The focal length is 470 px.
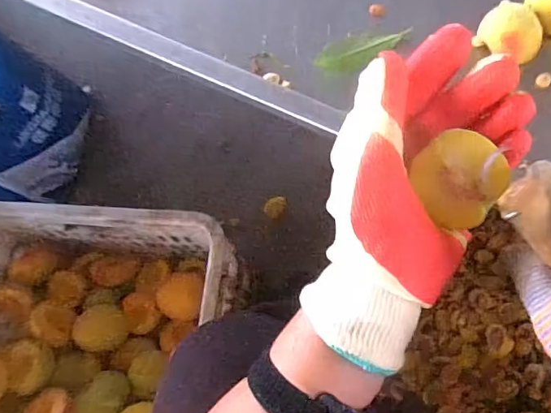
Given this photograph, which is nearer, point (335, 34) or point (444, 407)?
point (335, 34)

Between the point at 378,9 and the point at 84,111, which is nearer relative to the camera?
the point at 378,9

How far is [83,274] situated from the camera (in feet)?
2.447

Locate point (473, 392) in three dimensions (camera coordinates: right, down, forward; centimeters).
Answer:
(29.1, 27.5, 63.5)

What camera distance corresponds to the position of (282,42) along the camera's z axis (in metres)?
0.504

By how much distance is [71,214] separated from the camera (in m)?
0.628

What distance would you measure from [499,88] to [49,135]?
2.586 ft

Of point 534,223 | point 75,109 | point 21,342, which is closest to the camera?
point 534,223

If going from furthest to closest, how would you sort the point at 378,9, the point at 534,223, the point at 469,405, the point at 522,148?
the point at 469,405
the point at 378,9
the point at 522,148
the point at 534,223

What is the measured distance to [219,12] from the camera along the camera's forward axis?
1.727 ft

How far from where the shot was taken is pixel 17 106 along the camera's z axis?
819mm

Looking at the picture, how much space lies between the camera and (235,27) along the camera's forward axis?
51.7cm

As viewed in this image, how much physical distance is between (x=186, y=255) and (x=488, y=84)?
552 mm

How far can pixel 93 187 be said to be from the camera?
0.994 m

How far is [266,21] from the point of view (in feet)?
1.701

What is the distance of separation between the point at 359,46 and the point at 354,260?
29.1 centimetres

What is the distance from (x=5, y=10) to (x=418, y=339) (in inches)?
29.87

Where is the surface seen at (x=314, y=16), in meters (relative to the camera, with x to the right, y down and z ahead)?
(0.046, -0.194, 0.510)

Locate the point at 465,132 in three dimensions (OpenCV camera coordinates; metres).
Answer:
(0.114, -0.044, 0.271)

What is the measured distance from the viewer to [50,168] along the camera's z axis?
3.004ft

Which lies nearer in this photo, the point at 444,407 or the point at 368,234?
the point at 368,234

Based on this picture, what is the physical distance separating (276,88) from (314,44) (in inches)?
4.12

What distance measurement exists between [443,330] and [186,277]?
1.290ft
